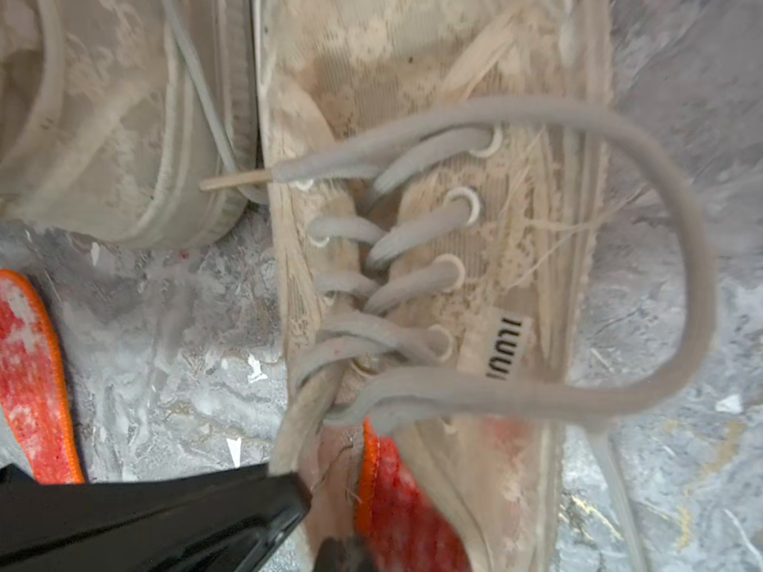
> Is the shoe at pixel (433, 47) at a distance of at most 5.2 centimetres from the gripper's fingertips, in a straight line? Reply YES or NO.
NO.
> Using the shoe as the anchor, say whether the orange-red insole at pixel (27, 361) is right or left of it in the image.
left
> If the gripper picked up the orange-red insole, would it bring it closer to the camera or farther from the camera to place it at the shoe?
closer
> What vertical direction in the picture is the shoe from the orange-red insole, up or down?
up
